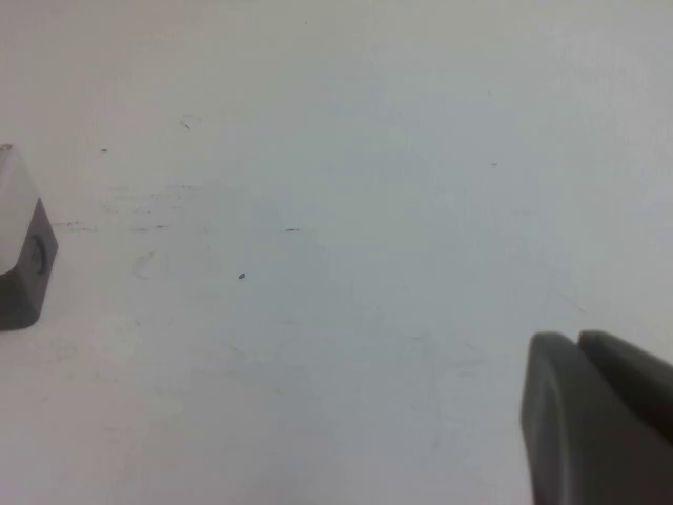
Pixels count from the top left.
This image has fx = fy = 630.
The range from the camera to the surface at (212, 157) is 440 mm.
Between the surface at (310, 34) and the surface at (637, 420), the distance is 589 mm.
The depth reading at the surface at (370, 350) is 297 mm.
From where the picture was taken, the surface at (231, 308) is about 323 mm away.
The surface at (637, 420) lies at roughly 65 mm from the camera.
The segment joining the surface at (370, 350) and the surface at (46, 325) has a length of 163 mm.
